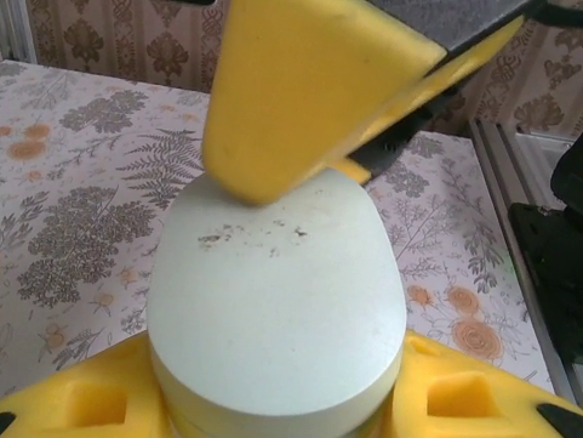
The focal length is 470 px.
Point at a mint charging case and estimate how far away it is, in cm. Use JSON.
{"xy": [274, 305], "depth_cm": 6.8}
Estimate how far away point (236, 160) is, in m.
0.080
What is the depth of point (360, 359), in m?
0.064
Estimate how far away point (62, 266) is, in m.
0.402
